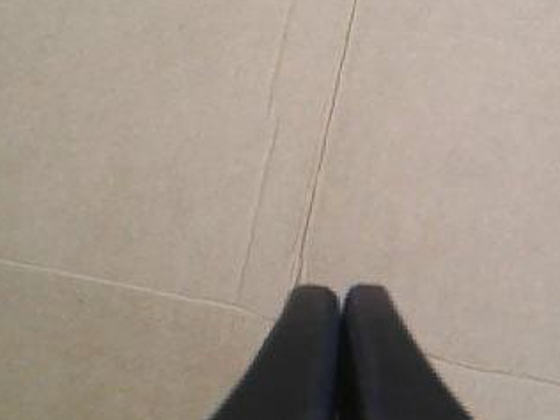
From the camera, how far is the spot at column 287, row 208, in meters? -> 0.289
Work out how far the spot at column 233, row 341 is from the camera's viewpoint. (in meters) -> 0.282
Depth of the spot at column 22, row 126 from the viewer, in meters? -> 0.287
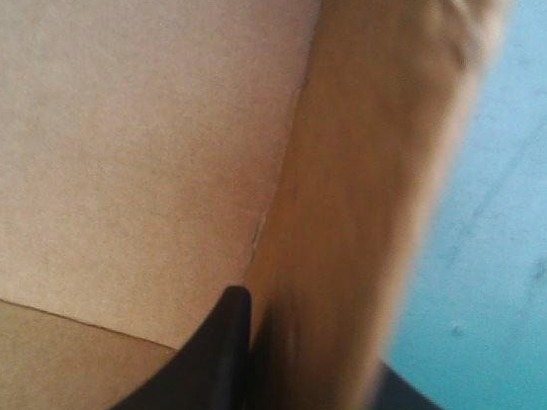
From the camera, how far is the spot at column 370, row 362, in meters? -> 0.085
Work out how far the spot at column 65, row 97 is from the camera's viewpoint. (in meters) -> 0.181
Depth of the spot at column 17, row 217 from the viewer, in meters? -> 0.194
